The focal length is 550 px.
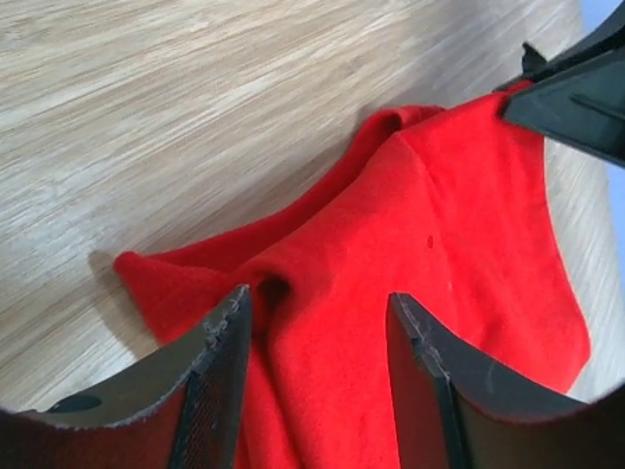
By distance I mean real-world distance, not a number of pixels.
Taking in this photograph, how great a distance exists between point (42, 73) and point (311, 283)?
0.094 meters

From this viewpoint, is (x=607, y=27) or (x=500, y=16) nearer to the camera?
(x=607, y=27)

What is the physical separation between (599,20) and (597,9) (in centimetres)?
1.2

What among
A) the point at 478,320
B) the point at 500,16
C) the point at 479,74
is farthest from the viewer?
the point at 500,16

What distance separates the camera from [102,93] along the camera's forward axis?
15.9 centimetres

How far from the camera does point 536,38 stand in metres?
0.452

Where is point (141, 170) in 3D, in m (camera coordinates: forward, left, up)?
(0.168, 0.052, 0.019)

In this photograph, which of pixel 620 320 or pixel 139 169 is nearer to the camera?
pixel 139 169

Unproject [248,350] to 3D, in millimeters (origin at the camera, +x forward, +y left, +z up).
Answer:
(136, 16, -28)

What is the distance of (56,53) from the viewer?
0.149m

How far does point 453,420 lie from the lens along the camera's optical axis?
71 mm

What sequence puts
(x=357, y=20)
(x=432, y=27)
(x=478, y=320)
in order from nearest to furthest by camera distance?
(x=357, y=20)
(x=478, y=320)
(x=432, y=27)

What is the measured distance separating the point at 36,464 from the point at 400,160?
20.1 cm

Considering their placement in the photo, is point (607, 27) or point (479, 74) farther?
point (479, 74)

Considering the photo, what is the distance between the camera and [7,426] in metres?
0.040

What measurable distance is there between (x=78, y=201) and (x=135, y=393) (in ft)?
0.295

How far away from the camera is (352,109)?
0.822ft

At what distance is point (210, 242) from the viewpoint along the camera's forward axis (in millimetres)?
182

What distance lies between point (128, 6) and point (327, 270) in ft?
0.329

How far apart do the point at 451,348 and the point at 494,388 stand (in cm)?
2.0

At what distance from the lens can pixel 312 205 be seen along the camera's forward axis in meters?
0.217

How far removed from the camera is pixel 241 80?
199 millimetres

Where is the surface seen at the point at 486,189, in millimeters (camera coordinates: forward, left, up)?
(282, -91, 23)
